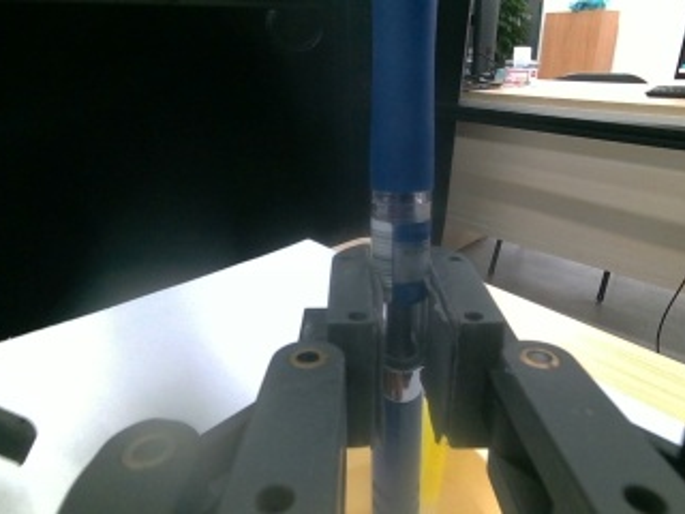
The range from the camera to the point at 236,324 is 1.4 feet.
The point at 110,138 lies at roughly 3.8 feet from the camera.
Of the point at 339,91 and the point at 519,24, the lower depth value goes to the point at 339,91.
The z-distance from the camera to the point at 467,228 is 5.5 feet.
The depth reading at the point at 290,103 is 4.7 feet.
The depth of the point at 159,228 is 4.3 feet.
